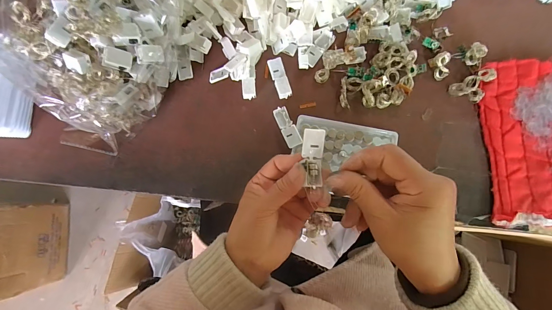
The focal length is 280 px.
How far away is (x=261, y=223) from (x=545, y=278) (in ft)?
3.25

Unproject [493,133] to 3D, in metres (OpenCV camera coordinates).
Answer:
(0.278, -0.027, 0.359)

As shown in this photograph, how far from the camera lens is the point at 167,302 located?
0.923 ft

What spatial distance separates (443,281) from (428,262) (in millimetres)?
20

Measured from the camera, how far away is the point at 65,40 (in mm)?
292

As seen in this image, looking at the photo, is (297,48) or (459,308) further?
(297,48)

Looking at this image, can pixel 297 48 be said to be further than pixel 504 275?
No

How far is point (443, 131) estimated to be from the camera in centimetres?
36.5

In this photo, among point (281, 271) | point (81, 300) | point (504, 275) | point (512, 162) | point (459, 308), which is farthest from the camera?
point (81, 300)

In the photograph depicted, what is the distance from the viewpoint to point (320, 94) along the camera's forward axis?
0.38m

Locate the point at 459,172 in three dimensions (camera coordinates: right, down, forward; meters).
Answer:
(0.231, 0.022, 0.354)

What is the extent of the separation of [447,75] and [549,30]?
6.11 inches

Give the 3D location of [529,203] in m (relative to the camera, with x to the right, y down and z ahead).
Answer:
(0.309, 0.060, 0.343)

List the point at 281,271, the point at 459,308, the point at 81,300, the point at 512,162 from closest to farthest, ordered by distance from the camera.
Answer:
the point at 459,308 → the point at 512,162 → the point at 281,271 → the point at 81,300

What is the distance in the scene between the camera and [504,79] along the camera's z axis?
372mm

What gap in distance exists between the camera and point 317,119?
1.215 feet

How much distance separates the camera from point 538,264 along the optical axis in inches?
32.49

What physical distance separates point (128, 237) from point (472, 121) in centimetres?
76.7

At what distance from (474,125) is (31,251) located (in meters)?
1.20

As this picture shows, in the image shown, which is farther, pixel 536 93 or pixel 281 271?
pixel 281 271

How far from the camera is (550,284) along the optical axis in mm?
790

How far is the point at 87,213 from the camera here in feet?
3.52

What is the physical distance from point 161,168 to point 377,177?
263mm
